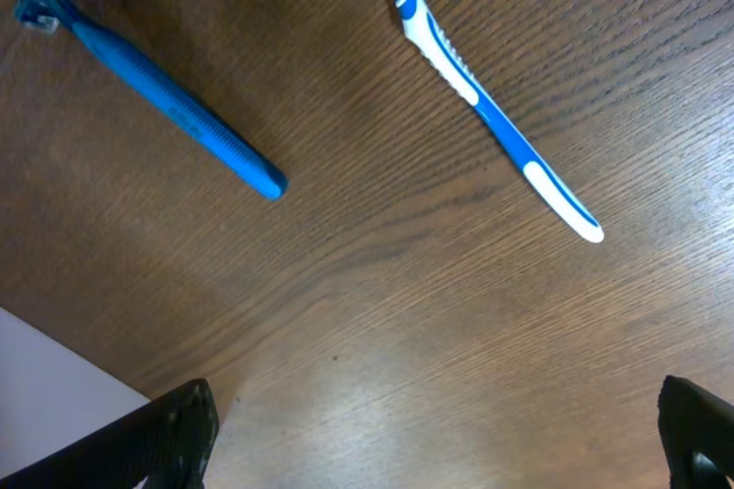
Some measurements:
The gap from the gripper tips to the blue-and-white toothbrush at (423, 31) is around 123 mm.
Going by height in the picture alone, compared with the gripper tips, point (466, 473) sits lower.
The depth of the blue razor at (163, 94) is 169 mm.
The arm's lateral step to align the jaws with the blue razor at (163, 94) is 103 mm left.
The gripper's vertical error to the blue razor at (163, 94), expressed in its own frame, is 53 mm up.
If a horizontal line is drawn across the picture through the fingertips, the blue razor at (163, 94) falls above it.
